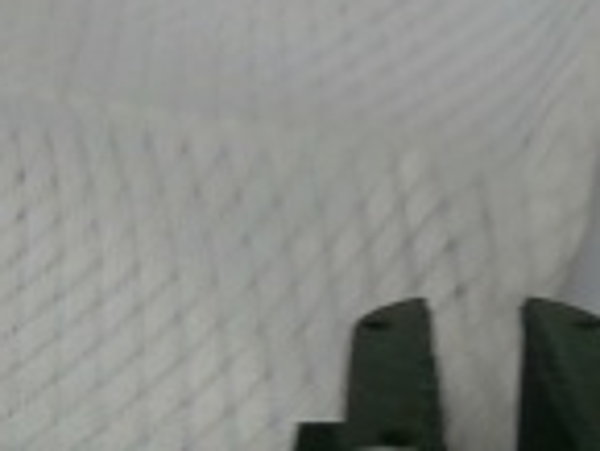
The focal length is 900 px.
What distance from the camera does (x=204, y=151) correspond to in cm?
15.0

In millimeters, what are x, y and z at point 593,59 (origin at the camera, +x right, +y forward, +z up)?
(54, 163, 30)

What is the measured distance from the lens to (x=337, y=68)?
0.556ft

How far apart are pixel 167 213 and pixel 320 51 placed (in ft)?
0.170

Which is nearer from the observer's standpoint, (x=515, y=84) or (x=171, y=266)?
(x=171, y=266)

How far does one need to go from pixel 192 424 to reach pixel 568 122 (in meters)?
0.085

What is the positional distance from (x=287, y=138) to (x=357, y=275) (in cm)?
4.1

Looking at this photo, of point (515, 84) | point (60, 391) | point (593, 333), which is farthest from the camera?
point (515, 84)

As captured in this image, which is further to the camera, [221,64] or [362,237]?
[221,64]

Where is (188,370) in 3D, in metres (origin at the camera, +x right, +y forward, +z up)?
(-0.014, 0.115, -0.019)

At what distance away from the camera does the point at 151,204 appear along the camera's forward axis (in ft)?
0.459

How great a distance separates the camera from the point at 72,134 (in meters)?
0.161

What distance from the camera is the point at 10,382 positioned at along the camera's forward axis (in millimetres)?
118

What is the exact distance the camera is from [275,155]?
0.147 m

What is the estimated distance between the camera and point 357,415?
0.253 feet

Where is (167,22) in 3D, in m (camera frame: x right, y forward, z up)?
(-0.025, 0.182, 0.039)

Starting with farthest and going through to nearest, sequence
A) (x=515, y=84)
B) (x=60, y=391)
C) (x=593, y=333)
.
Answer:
(x=515, y=84) > (x=60, y=391) > (x=593, y=333)

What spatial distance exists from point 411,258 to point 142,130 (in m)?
0.061

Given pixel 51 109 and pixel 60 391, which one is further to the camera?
pixel 51 109

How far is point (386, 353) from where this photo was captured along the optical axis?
0.089 m

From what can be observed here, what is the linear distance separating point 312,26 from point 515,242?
76 millimetres

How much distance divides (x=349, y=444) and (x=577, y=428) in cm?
1.9

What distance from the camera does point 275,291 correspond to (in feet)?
0.398
